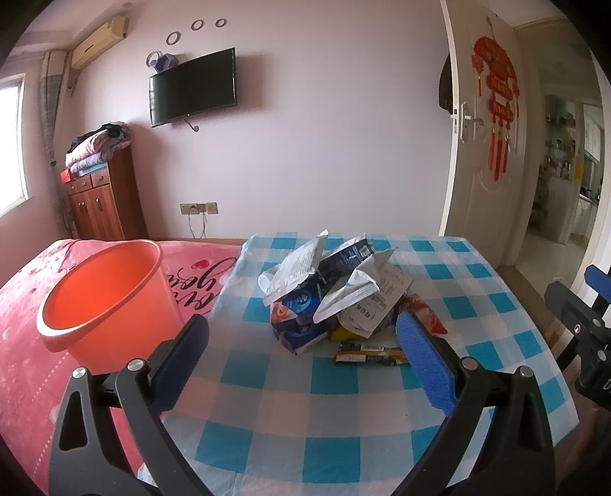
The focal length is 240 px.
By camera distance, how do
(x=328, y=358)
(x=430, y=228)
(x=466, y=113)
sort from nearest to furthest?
(x=328, y=358), (x=466, y=113), (x=430, y=228)

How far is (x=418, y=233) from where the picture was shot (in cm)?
159.2

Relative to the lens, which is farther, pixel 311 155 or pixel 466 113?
pixel 311 155

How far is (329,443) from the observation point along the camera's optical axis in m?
0.181

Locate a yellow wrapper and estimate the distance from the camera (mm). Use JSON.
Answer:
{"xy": [368, 352], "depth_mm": 267}

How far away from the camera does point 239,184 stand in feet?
5.196

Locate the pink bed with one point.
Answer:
(23,327)

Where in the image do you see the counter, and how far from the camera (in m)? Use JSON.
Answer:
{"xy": [343, 431], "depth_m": 0.193}

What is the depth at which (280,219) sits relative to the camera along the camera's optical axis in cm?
168.2

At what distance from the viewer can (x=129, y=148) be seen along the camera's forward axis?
148.0 cm

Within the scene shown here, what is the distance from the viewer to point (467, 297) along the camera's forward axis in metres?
0.359

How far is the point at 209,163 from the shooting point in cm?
152.8

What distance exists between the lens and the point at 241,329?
0.330 meters

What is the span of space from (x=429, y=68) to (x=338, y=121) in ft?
2.498

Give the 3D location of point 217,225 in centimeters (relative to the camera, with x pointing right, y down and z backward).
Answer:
(-67.0, -19.1, -176.4)

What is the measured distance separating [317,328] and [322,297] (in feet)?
0.143

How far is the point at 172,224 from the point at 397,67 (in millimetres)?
2110

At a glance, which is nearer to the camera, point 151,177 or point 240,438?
point 240,438

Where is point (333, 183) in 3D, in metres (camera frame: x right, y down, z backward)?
(0.205, -0.438, -1.504)

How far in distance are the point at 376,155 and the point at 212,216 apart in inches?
50.34
